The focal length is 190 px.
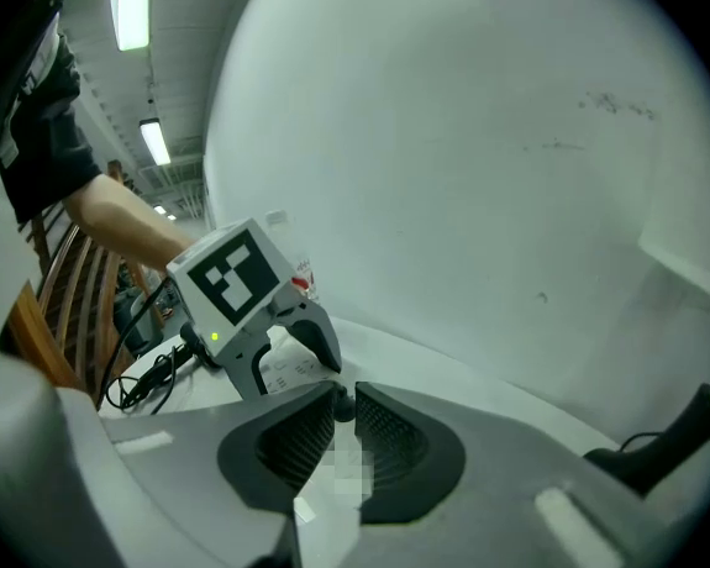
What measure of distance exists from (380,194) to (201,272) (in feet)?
0.774

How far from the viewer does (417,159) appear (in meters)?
0.196

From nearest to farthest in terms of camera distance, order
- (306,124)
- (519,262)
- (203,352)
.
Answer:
(519,262) < (203,352) < (306,124)

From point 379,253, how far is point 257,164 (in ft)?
1.883

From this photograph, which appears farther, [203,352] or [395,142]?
[203,352]

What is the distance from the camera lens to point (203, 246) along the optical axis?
98mm

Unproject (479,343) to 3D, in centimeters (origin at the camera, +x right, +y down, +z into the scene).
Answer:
(15.9, 7.4, 20.7)

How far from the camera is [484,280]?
0.186 m

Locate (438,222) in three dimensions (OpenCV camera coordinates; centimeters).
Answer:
(9.9, -7.2, 20.6)

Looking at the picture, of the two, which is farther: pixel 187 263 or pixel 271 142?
pixel 271 142

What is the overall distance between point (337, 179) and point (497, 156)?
240mm

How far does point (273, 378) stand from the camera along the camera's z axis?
20.9 centimetres

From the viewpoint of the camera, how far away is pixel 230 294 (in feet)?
0.353

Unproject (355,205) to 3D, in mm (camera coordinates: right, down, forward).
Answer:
(1, -128, 294)

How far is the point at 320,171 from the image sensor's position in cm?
32.5

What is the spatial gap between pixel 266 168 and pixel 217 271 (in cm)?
55.8

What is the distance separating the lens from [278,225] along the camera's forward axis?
0.240 metres

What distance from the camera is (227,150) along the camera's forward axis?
0.799m

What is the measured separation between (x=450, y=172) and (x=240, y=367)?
28.2 centimetres

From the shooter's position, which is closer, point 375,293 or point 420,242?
point 420,242

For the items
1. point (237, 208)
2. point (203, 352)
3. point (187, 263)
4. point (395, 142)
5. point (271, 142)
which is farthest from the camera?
point (237, 208)

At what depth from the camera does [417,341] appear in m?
0.282

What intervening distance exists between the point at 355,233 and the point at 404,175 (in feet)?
0.417
